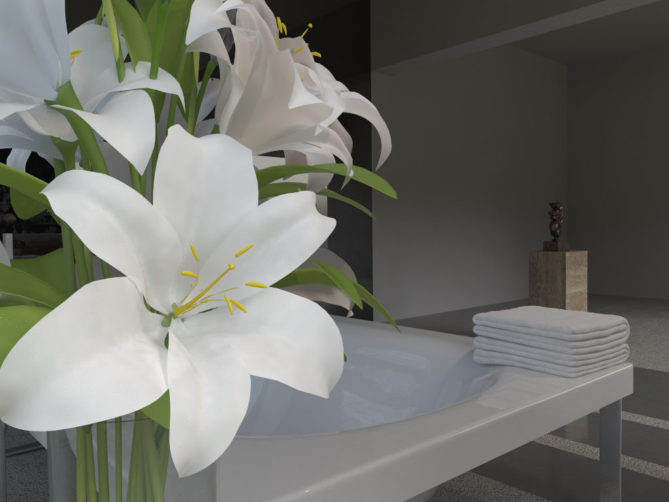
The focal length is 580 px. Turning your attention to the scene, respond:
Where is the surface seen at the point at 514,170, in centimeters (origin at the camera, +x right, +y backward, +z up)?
(214, -687, 88)

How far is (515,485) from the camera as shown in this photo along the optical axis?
1979mm

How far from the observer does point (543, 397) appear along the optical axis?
1.29 m

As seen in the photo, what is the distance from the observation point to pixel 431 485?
103 centimetres

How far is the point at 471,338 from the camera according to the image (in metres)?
1.96

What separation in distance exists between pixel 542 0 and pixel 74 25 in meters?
3.10

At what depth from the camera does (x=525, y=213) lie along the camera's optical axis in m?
7.05

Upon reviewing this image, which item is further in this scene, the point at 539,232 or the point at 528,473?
the point at 539,232

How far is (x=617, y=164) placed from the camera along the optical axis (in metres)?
7.22

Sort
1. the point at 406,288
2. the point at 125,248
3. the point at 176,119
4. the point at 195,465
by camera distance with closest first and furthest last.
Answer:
the point at 195,465, the point at 125,248, the point at 176,119, the point at 406,288

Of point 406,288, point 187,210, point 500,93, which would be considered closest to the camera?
point 187,210

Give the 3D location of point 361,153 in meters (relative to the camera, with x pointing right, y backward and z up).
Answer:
(0.24, -5.22, 0.82)

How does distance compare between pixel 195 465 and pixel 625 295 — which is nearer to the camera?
pixel 195 465

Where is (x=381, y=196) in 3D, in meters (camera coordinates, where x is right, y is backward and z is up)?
(0.44, -5.40, 0.45)

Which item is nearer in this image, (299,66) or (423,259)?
(299,66)

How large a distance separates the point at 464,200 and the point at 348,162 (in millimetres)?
5982

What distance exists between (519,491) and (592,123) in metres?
6.59

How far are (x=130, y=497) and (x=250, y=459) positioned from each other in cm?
54

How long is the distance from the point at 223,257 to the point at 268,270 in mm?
31

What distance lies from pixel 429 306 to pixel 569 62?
158 inches

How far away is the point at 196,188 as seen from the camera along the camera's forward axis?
1.24 feet

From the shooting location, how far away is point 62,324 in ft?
0.93

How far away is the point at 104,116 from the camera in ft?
1.26
